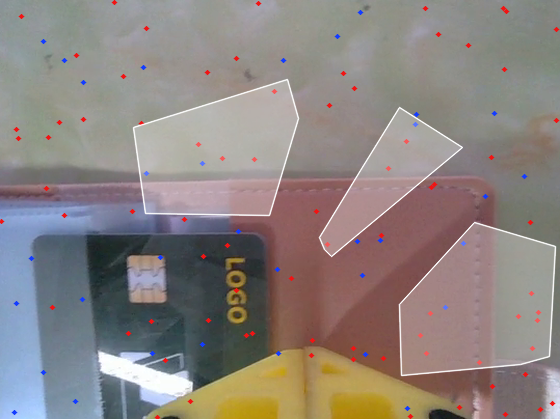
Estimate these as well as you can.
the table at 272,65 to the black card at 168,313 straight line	64 mm.
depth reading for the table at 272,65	94 mm.
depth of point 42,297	106 mm.
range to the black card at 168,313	98 mm.
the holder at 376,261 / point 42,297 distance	85 mm.
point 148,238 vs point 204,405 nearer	Point 204,405.
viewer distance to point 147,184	102 mm.
